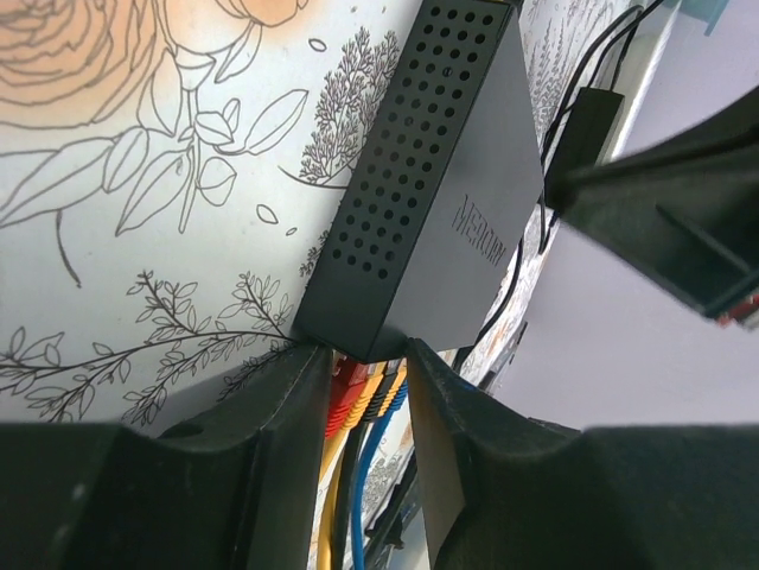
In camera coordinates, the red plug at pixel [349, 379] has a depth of 149 mm.
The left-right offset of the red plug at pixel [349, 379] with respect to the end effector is 5 mm left.
